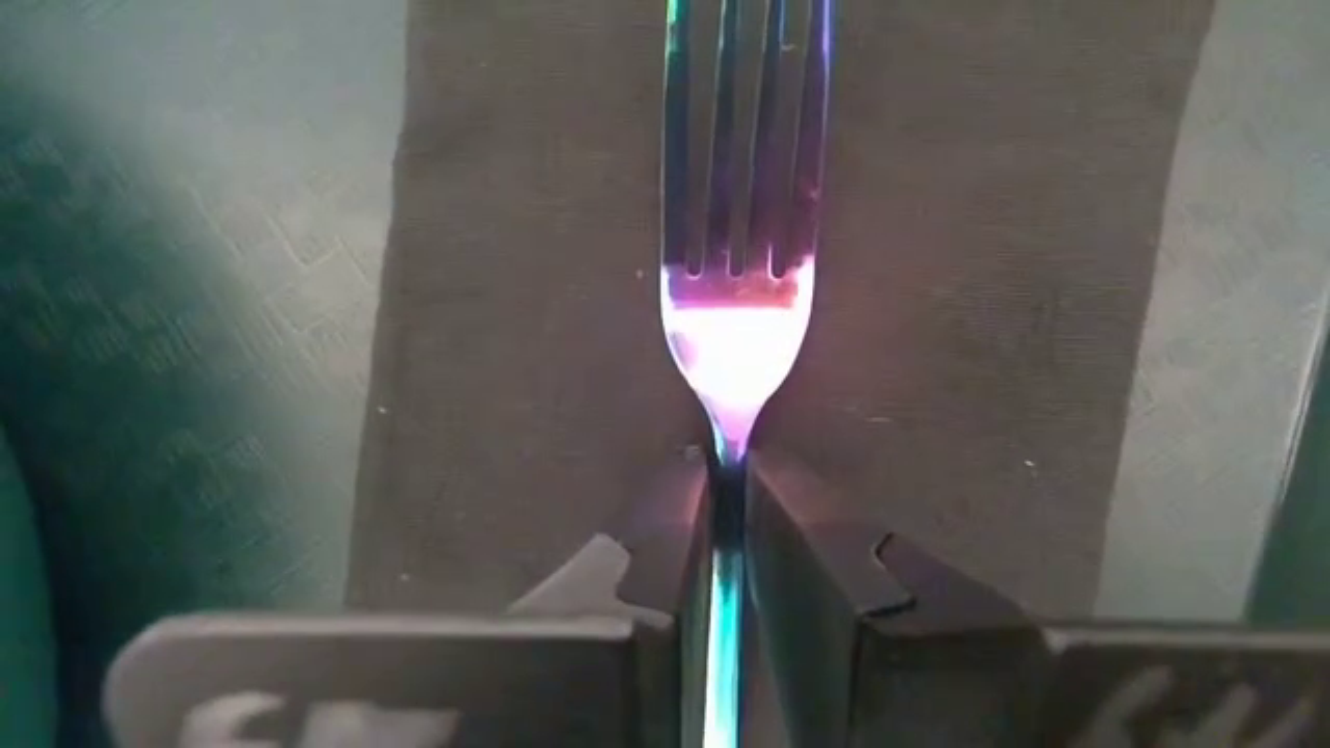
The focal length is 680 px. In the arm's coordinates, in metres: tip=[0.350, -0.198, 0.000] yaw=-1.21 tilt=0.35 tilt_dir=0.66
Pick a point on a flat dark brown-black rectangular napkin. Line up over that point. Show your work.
Flat dark brown-black rectangular napkin: pixel (938, 312)
Spot straight below the gripper: (729, 487)
Error right in the image ~ 0.031 m
Error up in the image ~ 0.028 m
Image right, in the arm's axes = (cos(yaw), sin(yaw)) = (cos(-1.21), sin(-1.21)) = (0.353, -0.936)
Image up, in the arm's axes = (-sin(yaw), cos(yaw)) = (0.936, 0.353)
Move = error right * image right + error up * image up = 0.031 * (0.353, -0.936) + 0.028 * (0.936, 0.353) = (0.037, -0.019) m
New position = tip + move = (0.350, -0.198) + (0.037, -0.019) = (0.387, -0.217) m
Distance to move = sqrt(0.037**2 + (-0.019)**2) = 0.042 m
Lined up to begin with (within 0.02 m)? 0.042 >= 0.02, so no
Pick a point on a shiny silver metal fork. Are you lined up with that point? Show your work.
Shiny silver metal fork: pixel (738, 337)
Spot straight below the gripper: (729, 487)
Error right in the image ~ 0.002 m
Error up in the image ~ 0.024 m
Image right, in the arm's axes = (cos(yaw), sin(yaw)) = (cos(-1.21), sin(-1.21)) = (0.353, -0.936)
Image up, in the arm's axes = (-sin(yaw), cos(yaw)) = (0.936, 0.353)
Move = error right * image right + error up * image up = 0.002 * (0.353, -0.936) + 0.024 * (0.936, 0.353) = (0.023, 0.007) m
New position = tip + move = (0.350, -0.198) + (0.023, 0.007) = (0.373, -0.191) m
Distance to move = sqrt(0.023**2 + 0.007**2) = 0.024 m
Lined up (within 0.02 m)? 0.024 >= 0.02, so no
